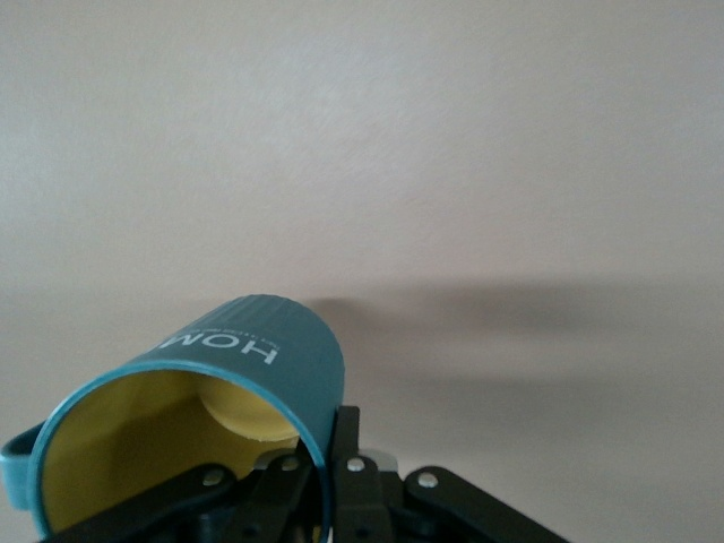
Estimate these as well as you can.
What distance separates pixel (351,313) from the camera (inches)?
I'd estimate 10.5 in.
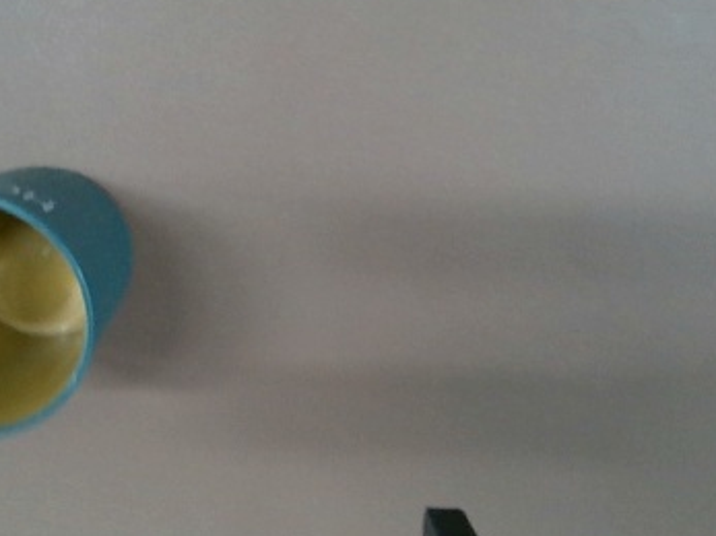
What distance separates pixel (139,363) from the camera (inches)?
I'd estimate 13.8 in.
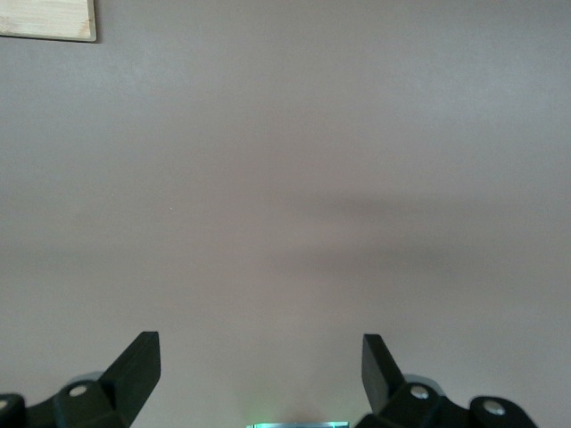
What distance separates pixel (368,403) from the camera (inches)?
I'd estimate 25.5 in.
